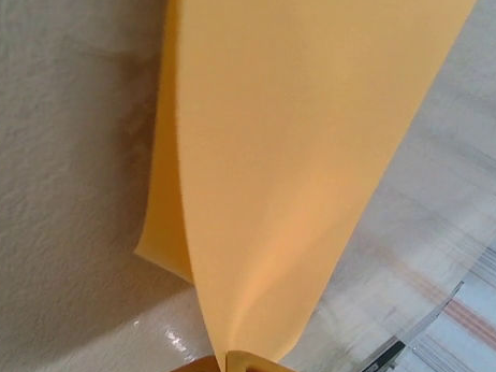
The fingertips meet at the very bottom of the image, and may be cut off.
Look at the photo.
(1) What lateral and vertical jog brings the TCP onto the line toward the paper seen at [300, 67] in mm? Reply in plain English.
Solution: 15 mm to the right and 62 mm up to line up with the paper.
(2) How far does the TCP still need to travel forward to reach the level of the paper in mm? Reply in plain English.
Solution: Roughly 19 mm.
